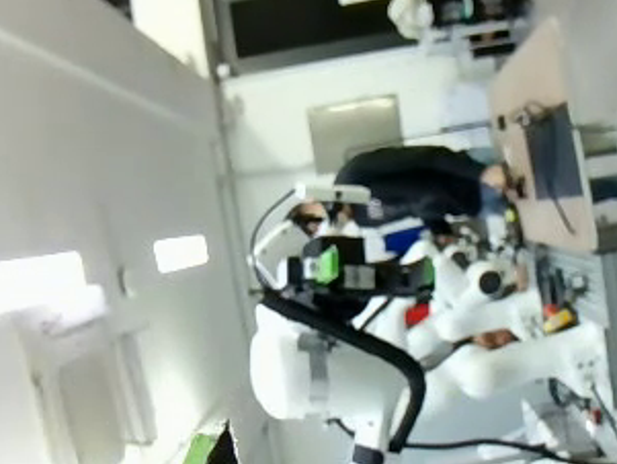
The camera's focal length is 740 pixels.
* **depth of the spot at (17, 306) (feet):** 8.7
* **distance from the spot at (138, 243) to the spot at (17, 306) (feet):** 4.6
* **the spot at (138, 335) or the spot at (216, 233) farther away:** spot at (216, 233)
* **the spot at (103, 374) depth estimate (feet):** 10.7
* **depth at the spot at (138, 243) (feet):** 13.2
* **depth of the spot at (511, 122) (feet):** 7.9
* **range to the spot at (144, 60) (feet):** 14.9
